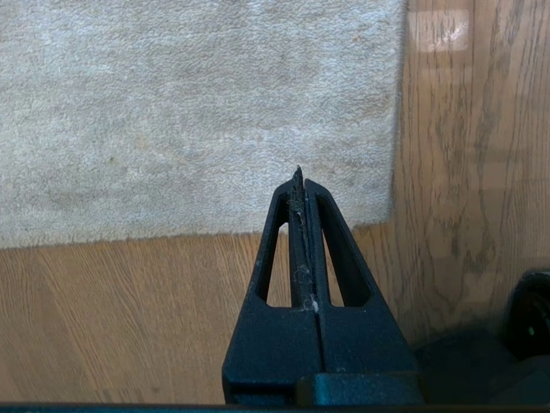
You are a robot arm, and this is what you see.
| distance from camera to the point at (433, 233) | 490 millimeters |
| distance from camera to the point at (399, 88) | 417 millimeters |
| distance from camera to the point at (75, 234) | 495 millimeters |
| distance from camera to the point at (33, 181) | 468 millimeters |
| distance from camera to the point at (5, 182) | 471 millimeters |
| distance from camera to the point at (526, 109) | 425 millimeters |
